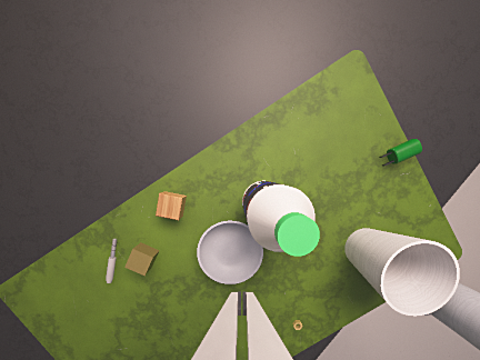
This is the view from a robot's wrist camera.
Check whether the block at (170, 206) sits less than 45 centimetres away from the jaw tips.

yes

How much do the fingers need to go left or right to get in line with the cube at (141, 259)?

left: 14.2 centimetres

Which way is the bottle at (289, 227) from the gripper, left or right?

right

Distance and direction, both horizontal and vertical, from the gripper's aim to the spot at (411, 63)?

right: 23.9 centimetres; up: 21.4 centimetres

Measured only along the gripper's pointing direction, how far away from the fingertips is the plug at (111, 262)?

20.2 centimetres

